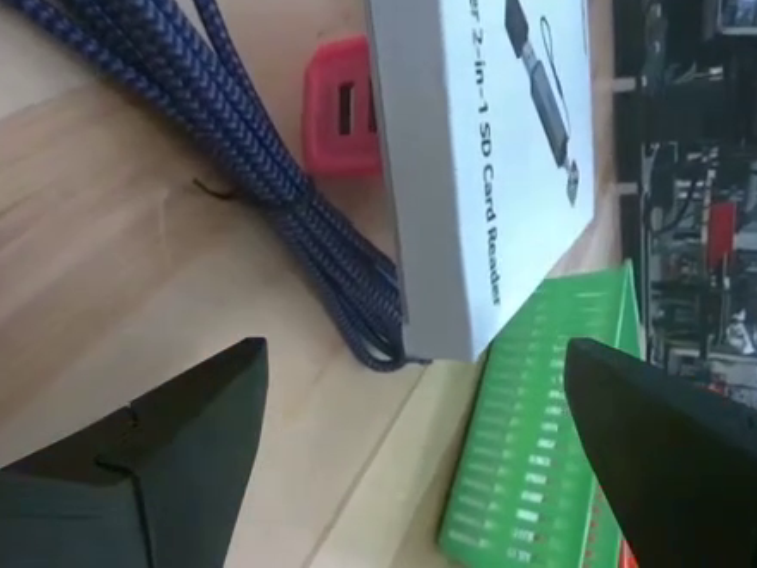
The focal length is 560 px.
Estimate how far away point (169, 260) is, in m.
0.11
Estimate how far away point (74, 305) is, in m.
0.09
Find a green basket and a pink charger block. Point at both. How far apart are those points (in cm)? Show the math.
Green basket: at (527, 513), depth ≈ 20.7 cm
Pink charger block: at (339, 111), depth ≈ 13.2 cm
Gap across the image ≈ 14.6 cm
Depth gap = 20.7 - 13.2 = 7.5 cm
Distance = sqrt(gap across the image^2 + depth gap^2) = sqrt(14.6^2 + 7.5^2) = 16.4 cm
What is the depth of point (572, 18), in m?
0.16
